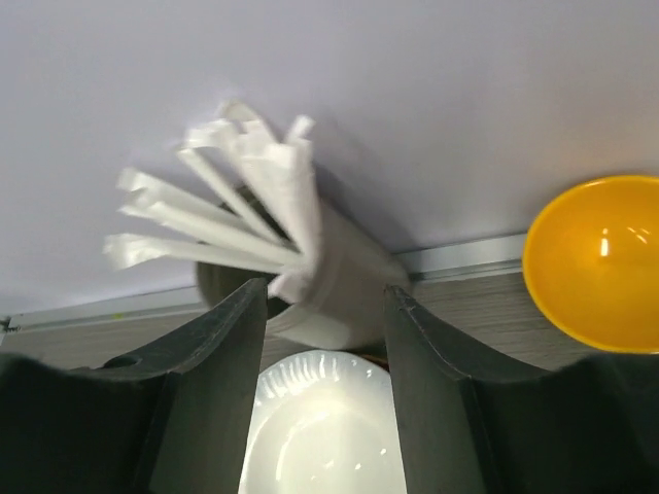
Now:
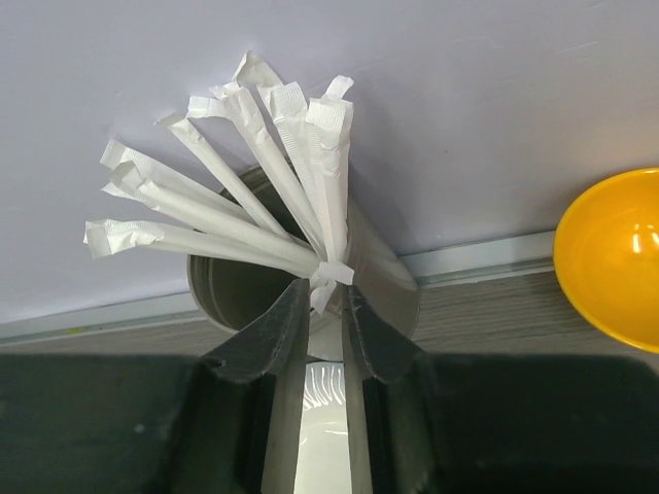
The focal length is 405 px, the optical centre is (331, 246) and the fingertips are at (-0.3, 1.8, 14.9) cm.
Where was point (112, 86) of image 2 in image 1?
[127, 124]
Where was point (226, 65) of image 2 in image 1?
[215, 104]
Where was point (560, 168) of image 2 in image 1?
[532, 176]
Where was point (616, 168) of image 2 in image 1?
[584, 176]
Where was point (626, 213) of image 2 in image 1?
[594, 218]
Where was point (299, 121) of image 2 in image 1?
[262, 159]
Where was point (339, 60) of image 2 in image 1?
[309, 99]
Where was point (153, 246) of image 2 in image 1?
[164, 257]
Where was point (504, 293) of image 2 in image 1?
[489, 291]
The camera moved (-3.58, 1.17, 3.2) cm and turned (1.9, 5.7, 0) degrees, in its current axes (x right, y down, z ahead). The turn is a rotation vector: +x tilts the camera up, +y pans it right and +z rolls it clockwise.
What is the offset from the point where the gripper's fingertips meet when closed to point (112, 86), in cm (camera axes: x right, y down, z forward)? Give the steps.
Match in image 1: (127, 124)
Lens distortion: small
With the camera's turn undone = (127, 124) rotated by (-1.9, -5.7, 0) degrees = (76, 132)
Shift in y = 132 - 86 = 46 px
Pixels from centre = 132 - 246 = -114 px
Depth = (focal length * move down - pixels from centre * move ahead) / shift = (405 * 1.17 - (-114) * 3.2) / 46 = (473.85 - (-364.8)) / 46 = 838.65 / 46 = 18.2 cm
Right of the camera ~ -10.0 cm
Down from the camera ~ -7.3 cm
Offset = (right, down, depth) - fingertips = (-10.0, -7.3, 18.2) - (-0.3, 1.8, 14.9) = (-9.7, -9.1, 3.3) cm
Between the fingers? no
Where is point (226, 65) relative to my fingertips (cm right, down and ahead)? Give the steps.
Match in image 1: (215, 104)
Lens distortion: small
With the camera's turn undone = (215, 104) rotated by (-1.9, -5.7, 0) degrees = (172, 114)
Shift in x = 172 - 226 = -54 px
Pixels from centre = 172 - 331 = -159 px
Depth = (focal length * move right - pixels from centre * move ahead) / shift = (405 * (-3.58) - (-159) * 3.2) / (-54) = (-1449.9 - (-508.8)) / (-54) = -941.1 / (-54) = 17.4 cm
Right of the camera ~ -4.6 cm
Down from the camera ~ -7.9 cm
Offset = (right, down, depth) - fingertips = (-4.6, -7.9, 17.4) - (-0.3, 1.8, 14.9) = (-4.3, -9.7, 2.5) cm
Between the fingers? no
